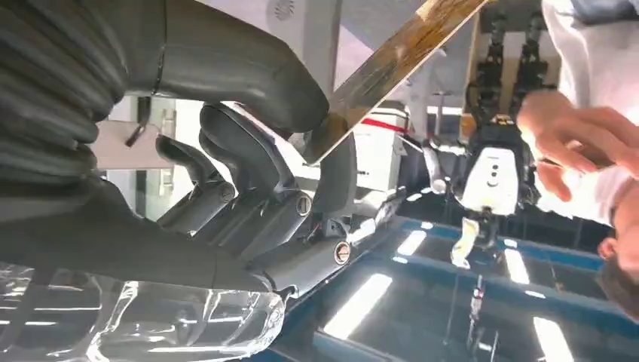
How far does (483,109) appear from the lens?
1880mm

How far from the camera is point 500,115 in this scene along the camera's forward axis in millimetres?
1891

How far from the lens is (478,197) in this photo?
1.859 m

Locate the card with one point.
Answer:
[392, 63]

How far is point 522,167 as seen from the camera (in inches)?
70.85

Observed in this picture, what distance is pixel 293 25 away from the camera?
1.257 metres

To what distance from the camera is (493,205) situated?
1843mm

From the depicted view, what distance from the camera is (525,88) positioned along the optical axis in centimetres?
183.9
